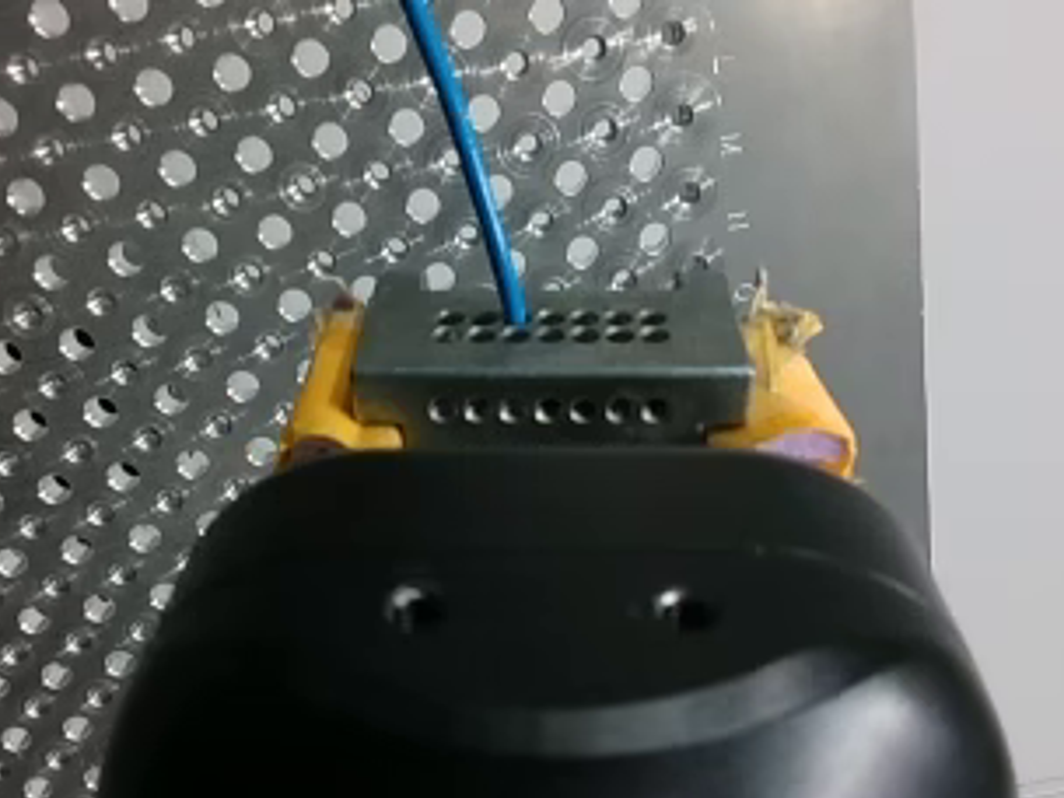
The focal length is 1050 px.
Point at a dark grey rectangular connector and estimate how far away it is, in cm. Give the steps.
Location: (624, 372)
Endpoints: (354, 364), (746, 357)
Apparent span = √((746 − 354)² + (364 − 357)²) = 392 px
Physical span ≈ 4.8 cm
Distance = focal length × physical span / apparent span = 1050 × 4.8 / 392 = 12.9 cm
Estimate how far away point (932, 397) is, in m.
0.31
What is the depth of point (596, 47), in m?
0.27
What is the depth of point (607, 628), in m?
0.07
